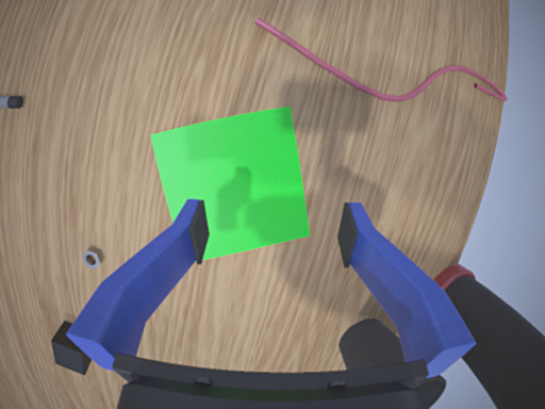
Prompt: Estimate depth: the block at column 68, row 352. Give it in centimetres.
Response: About 18.7 centimetres

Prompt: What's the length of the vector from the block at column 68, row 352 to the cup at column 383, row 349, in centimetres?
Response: About 30.4 centimetres

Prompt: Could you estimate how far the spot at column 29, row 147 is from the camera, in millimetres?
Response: About 170 millimetres

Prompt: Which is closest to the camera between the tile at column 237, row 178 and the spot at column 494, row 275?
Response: The tile at column 237, row 178

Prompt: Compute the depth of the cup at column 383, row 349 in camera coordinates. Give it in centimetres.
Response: About 22.2 centimetres

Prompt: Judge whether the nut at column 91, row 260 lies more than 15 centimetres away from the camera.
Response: Yes

